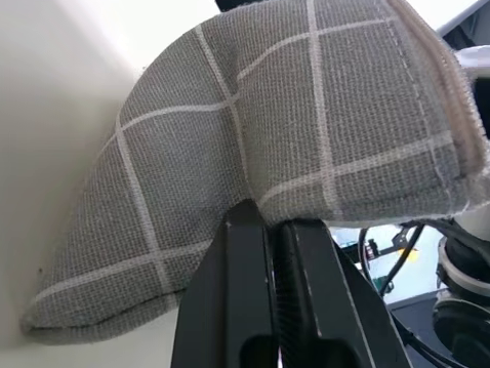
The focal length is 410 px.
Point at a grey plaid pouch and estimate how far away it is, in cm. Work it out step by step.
Location: (324, 107)
Edge pixels: (76, 208), (460, 70)
Size in the image = √((460 - 76)² + (208 - 70)²) = 408 px
True size ≈ 9.4 cm
Distance from the camera = focal length · true size / size in the image = 410 · 9.4 / 408 = 9.4 cm
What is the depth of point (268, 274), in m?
0.07
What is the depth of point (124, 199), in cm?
9.6
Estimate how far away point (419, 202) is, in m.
0.08
